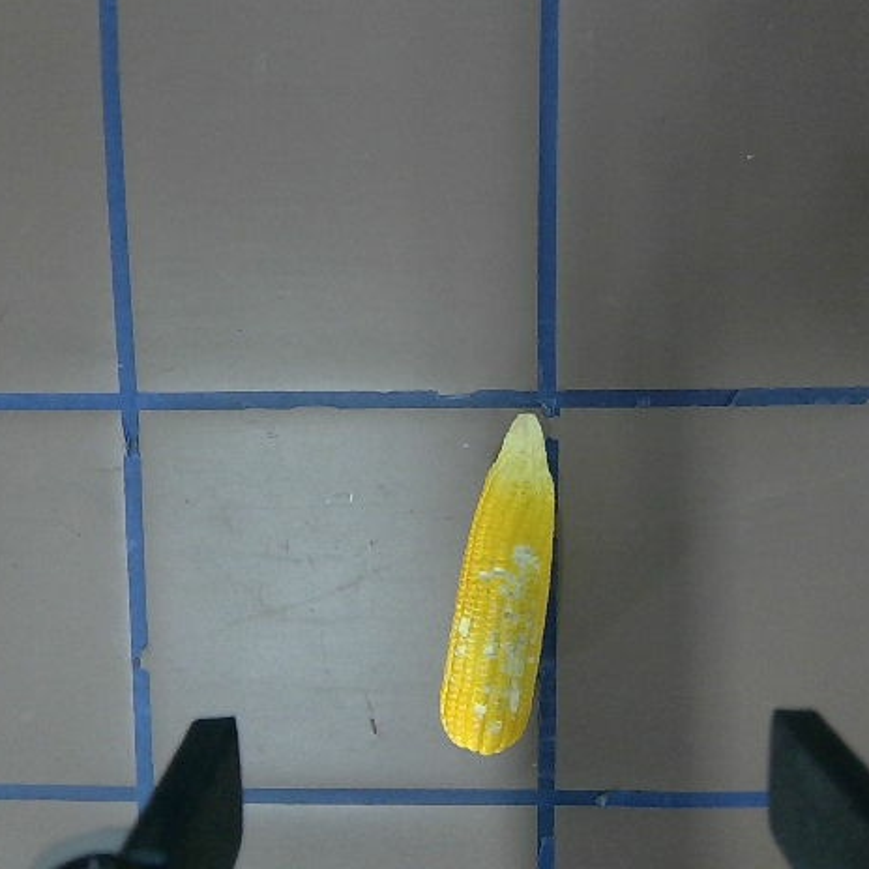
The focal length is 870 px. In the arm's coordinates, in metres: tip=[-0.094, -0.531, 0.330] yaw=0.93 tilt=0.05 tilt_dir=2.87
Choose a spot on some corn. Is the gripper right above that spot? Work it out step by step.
Corn: at (497, 626)
Going straight down, the gripper lands at: (467, 483)
Error right in the image ≈ 0.014 m
Error up in the image ≈ -0.071 m
Image right, in the arm's axes = (cos(yaw), sin(yaw)) = (cos(0.93), sin(0.93)) = (0.598, 0.802)
Image up, in the arm's axes = (-sin(yaw), cos(yaw)) = (-0.802, 0.598)
Move = error right · image right + error up · image up = 0.014 · (0.598, 0.802) + (-0.071) · (-0.802, 0.598) = (0.065, -0.031) m
Target = tip + move = (-0.094, -0.531) + (0.065, -0.031) = (-0.029, -0.562) m
Distance to move = √(0.065² + (-0.031)²) = 0.072 m
Lined up (within 0.02 m)? 0.072 ≥ 0.02, so no
